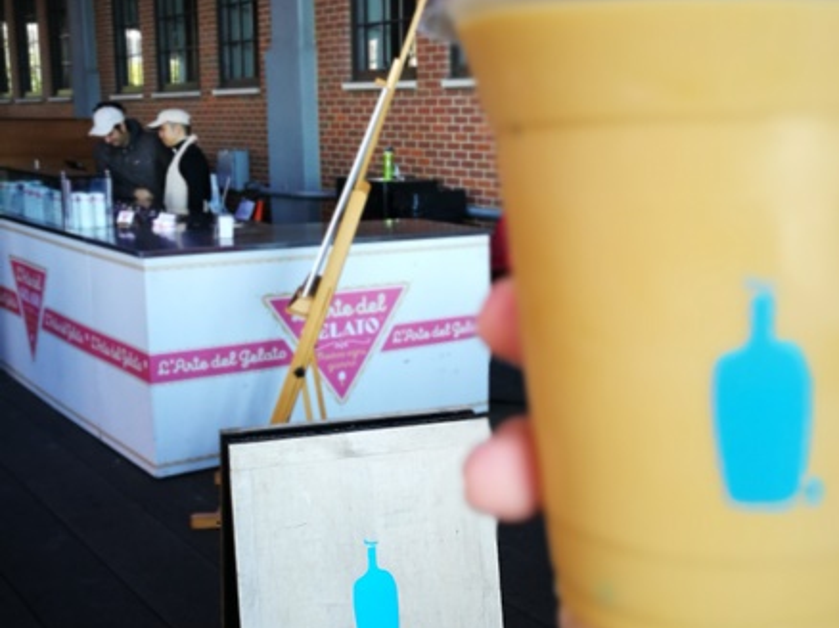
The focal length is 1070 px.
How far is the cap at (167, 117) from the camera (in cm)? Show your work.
Edge pixels: (148, 123), (190, 120)
Actual span ≈ 25.8 cm
Span in pixels = √((190 − 148)² + (123 − 120)²) = 42 px
Depth = focal length × actual span ÷ span in pixels = 1070 × 25.8 ÷ 42 = 657.3 cm
